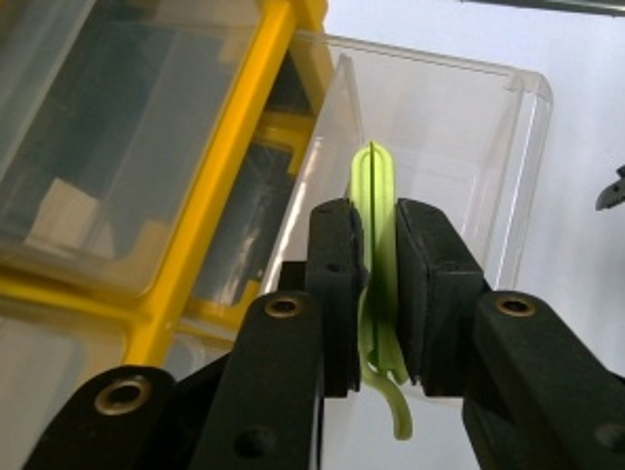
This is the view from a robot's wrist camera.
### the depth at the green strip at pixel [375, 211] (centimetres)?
9.8 centimetres

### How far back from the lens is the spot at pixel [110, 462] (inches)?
2.0 inches

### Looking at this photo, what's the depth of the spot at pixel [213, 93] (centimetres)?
15.7 centimetres

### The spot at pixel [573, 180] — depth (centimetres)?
33.3 centimetres

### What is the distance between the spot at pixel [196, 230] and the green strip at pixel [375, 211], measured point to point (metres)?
0.074 metres

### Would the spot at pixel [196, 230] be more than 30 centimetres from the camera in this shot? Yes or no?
no

